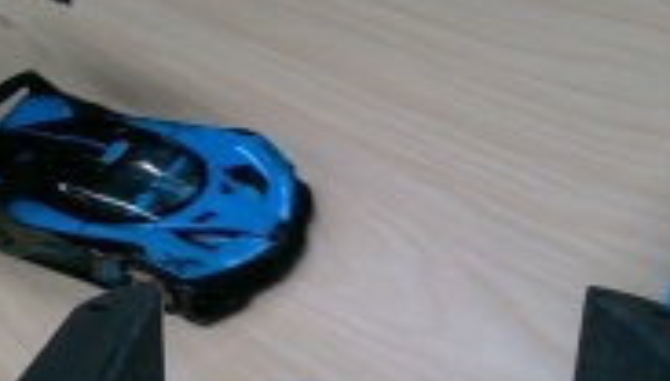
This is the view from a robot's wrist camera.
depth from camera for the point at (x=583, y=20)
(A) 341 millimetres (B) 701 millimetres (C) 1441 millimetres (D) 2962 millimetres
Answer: A
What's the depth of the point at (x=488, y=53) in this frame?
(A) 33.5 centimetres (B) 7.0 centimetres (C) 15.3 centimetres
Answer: A
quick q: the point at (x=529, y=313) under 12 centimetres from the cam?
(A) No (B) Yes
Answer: A
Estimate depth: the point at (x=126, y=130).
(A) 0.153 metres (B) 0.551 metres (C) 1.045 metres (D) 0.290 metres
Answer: D
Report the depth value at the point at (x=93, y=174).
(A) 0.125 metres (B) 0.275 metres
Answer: B
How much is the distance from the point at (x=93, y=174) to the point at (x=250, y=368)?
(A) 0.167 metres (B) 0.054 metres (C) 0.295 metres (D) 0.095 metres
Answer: D
